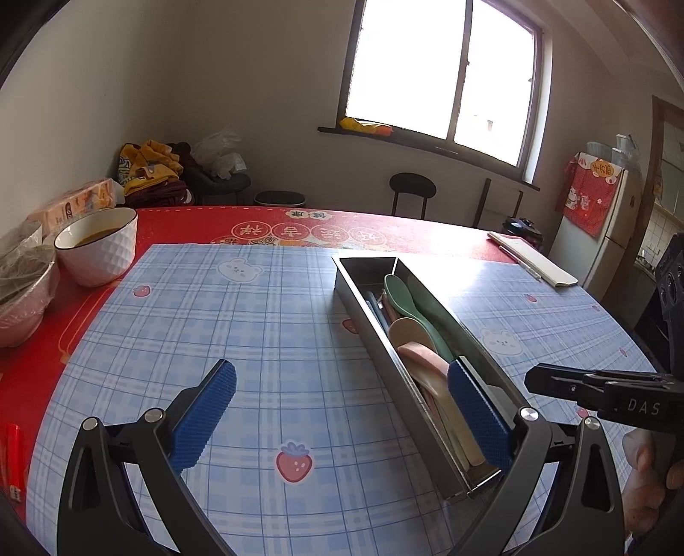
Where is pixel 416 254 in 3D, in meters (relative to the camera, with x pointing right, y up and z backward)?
(0.138, 0.054, -0.462)

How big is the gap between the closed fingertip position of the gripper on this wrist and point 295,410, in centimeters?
8.9

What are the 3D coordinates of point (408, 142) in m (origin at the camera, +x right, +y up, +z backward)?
(0.356, 0.733, -1.186)

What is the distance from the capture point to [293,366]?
222 mm

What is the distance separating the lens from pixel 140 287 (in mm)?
270

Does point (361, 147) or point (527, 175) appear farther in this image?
point (527, 175)

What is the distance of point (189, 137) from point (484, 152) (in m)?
1.749

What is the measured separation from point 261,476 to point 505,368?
0.267 meters

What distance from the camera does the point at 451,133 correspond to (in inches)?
51.20

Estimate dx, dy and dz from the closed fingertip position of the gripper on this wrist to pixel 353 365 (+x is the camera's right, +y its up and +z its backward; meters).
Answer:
(0.013, -0.039, -0.102)

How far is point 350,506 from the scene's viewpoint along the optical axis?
0.410ft

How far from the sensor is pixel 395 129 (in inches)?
49.08

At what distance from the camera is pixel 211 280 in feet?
1.017

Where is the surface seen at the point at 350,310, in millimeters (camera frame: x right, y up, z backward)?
(11, -28, -286)

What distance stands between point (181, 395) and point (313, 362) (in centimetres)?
16.0

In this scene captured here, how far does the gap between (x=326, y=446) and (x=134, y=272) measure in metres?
0.339

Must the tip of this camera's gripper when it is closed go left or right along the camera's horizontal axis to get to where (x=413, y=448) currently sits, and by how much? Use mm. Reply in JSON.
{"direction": "right", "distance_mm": 56}

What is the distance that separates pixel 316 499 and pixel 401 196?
135.6cm

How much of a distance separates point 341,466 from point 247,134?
1.292 meters

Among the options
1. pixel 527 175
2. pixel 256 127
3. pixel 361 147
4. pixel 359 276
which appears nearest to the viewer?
pixel 359 276

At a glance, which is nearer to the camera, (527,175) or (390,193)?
(390,193)

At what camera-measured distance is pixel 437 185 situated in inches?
52.53

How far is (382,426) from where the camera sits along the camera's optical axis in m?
0.182

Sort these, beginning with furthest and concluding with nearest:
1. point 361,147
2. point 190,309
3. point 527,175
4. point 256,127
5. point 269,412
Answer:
point 527,175
point 361,147
point 256,127
point 190,309
point 269,412

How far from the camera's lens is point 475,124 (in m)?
1.292

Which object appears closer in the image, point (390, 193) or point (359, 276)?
point (359, 276)

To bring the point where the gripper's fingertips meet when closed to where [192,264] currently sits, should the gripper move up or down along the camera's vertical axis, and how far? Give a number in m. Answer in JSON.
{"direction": "up", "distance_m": 0.064}
